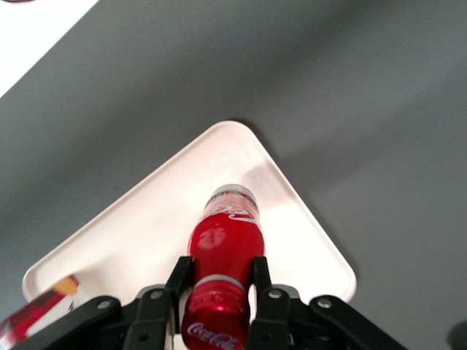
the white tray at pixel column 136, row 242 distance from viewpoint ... 0.354 m
